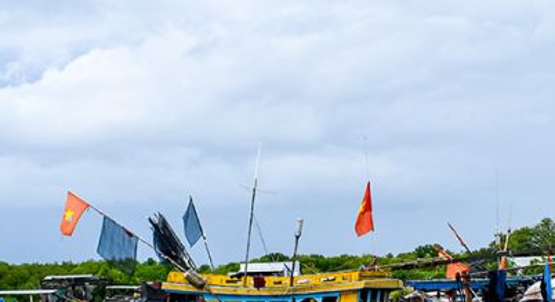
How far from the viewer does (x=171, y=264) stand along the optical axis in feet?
66.4

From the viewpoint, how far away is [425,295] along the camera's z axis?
44.3 meters

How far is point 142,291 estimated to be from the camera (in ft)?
198

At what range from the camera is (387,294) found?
20.2 meters

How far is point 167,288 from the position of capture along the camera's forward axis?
19852mm

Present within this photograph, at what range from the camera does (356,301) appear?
1923 centimetres

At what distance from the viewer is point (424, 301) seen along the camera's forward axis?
41.5 m

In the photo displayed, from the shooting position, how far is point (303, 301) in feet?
63.8
